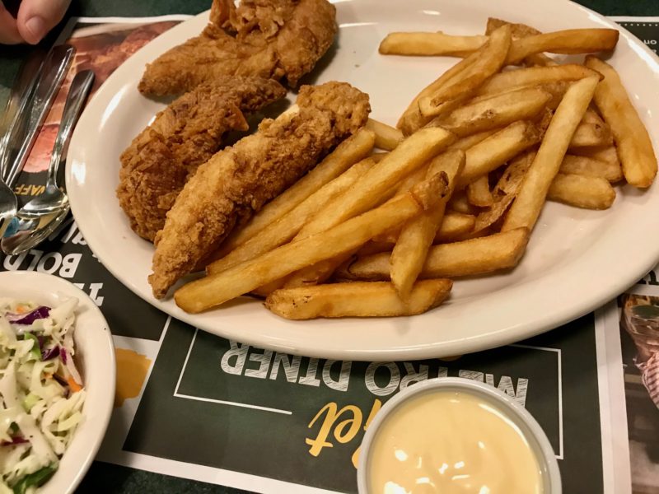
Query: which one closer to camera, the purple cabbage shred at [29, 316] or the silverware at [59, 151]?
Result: purple cabbage shred
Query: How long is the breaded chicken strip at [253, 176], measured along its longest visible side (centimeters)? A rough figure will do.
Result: 13
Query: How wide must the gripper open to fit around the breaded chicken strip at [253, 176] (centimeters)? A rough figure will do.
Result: 3
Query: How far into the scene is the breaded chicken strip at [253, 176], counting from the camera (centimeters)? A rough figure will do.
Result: 39
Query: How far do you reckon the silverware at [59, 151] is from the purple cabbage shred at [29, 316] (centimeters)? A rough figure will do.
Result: 14
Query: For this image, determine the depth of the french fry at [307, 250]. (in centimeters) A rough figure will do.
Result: 36
